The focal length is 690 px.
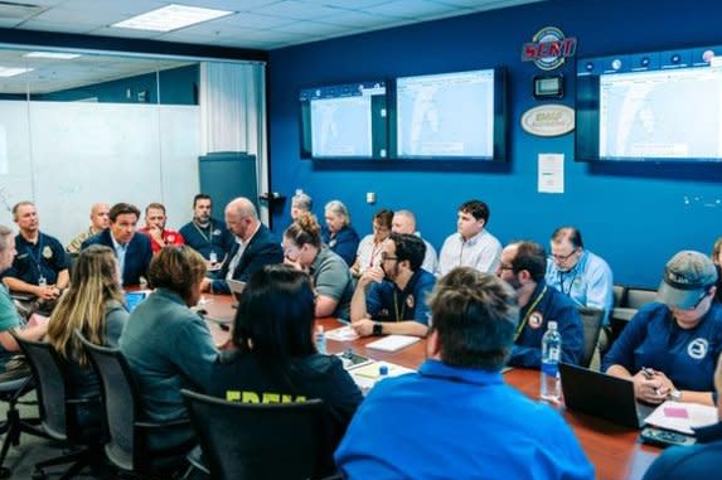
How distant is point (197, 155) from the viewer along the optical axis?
763cm

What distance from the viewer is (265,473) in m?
2.14

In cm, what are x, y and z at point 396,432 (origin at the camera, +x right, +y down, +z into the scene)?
(8, 44, 158)

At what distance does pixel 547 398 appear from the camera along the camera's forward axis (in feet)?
8.27

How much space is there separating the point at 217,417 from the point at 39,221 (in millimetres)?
5181

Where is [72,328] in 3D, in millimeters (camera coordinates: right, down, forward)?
(-1279, 390, 3096)

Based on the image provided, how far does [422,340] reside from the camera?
3427 millimetres

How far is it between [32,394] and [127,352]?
8.74 feet

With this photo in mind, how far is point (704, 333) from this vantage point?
2662mm

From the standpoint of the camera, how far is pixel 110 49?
21.9 ft

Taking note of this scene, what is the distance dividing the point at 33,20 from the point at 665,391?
555 centimetres

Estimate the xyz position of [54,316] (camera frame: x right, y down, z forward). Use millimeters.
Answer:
(-1390, 348, 3171)

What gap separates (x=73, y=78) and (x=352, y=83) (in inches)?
187

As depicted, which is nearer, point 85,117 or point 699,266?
point 699,266

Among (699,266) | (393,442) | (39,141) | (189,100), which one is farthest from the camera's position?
(189,100)

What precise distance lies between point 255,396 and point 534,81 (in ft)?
13.1

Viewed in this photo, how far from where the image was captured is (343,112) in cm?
690

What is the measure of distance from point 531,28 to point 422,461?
15.1 ft

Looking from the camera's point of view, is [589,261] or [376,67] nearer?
[589,261]

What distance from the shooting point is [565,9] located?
17.0ft

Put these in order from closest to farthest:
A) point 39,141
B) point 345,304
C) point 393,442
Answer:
point 393,442, point 345,304, point 39,141

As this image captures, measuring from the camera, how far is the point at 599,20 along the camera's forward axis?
500 centimetres

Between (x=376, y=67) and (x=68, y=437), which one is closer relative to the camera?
(x=68, y=437)
